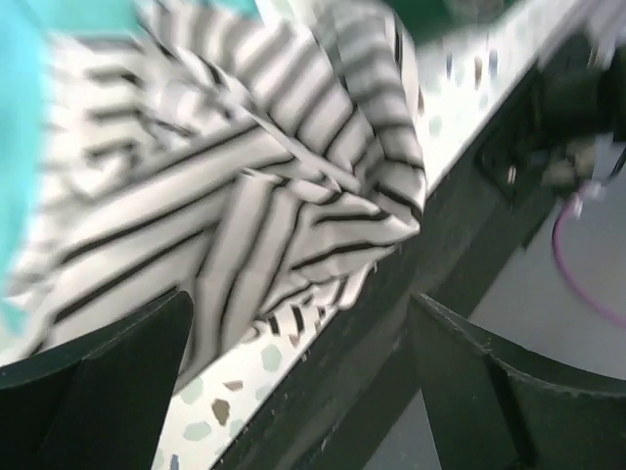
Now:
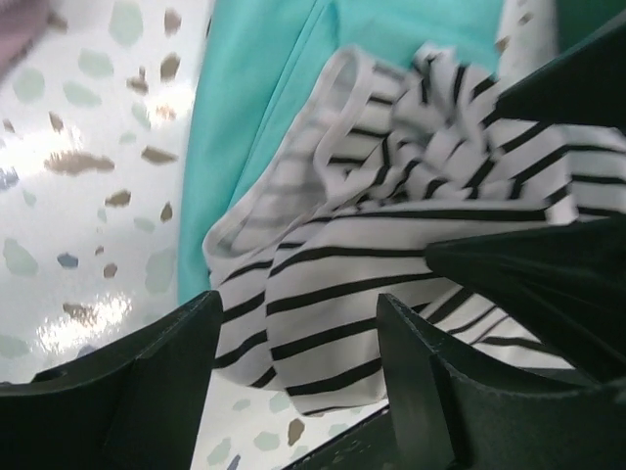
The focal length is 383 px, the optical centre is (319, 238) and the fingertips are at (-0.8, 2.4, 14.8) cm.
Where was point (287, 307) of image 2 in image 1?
[69, 314]
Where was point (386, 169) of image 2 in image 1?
[141, 144]
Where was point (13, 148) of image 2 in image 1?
out of view
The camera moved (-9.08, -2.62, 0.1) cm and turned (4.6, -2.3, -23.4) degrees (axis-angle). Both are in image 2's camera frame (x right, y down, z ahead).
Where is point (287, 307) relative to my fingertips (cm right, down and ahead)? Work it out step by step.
In image 1: (69, 314)
Lens distortion: small
Corrected for the turn = (69, 314) rotated by (-4.6, 2.3, 23.4) degrees = (73, 242)
Shift in x = 73 - 287 = -214 px
Pixels from centre = 73 - 319 = -246 px
Depth = (focal length × move right - pixels from centre × move ahead) / shift = (383 × (-9.08) - (-246) × 0.1) / (-214) = (-3477.64 - (-24.6)) / (-214) = -3453.04 / (-214) = 16.1 cm
Right of the camera = (x - centre x) × depth / focal length = (287 - 319) × 16.1 / 383 = -1.3 cm
Down from the camera = (y - centre y) × depth / focal length = (307 - 238) × 16.1 / 383 = 2.9 cm
Offset = (right, down, depth) - fingertips = (-1.3, 2.9, 16.1) - (-0.8, 2.4, 14.8) = (-0.5, 0.5, 1.3) cm
Would the fingertips close on that exact spot? maybe
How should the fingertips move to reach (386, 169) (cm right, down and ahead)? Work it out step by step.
In image 1: (141, 144)
Lens distortion: small
Corrected for the turn = (141, 144) rotated by (-4.6, 2.3, 23.4) degrees = (206, 119)
Shift in x = 206 - 386 = -180 px
Pixels from centre = 206 - 319 = -113 px
Depth = (focal length × move right - pixels from centre × move ahead) / shift = (383 × (-9.08) - (-113) × 0.1) / (-180) = (-3477.64 - (-11.3)) / (-180) = -3466.34 / (-180) = 19.3 cm
Right of the camera = (x - centre x) × depth / focal length = (386 - 319) × 19.3 / 383 = 3.4 cm
Down from the camera = (y - centre y) × depth / focal length = (169 - 238) × 19.3 / 383 = -3.5 cm
Offset = (right, down, depth) - fingertips = (3.4, -3.5, 19.3) - (-0.8, 2.4, 14.8) = (4.2, -5.9, 4.5) cm
Would the fingertips close on that exact spot? no
